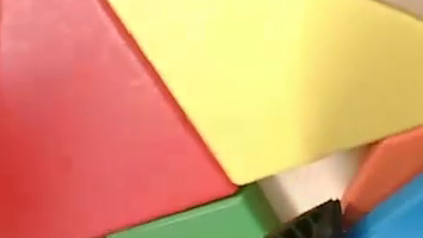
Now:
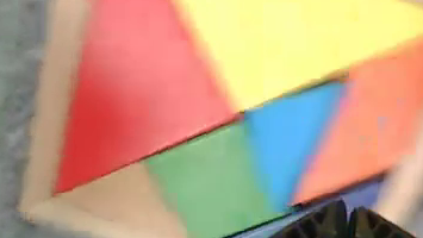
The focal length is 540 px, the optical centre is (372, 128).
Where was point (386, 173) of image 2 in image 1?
out of view
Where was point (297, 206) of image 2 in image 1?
out of view
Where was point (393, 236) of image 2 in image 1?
on the gripper
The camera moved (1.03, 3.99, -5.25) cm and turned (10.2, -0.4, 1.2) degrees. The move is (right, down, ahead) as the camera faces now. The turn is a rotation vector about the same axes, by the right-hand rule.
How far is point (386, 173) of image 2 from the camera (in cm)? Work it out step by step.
In image 1: out of view, so can't triangulate
Depth by eye ≈ 18.1 cm
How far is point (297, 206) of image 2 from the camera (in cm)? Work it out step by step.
In image 1: out of view, so can't triangulate
Depth by eye ≈ 18.8 cm
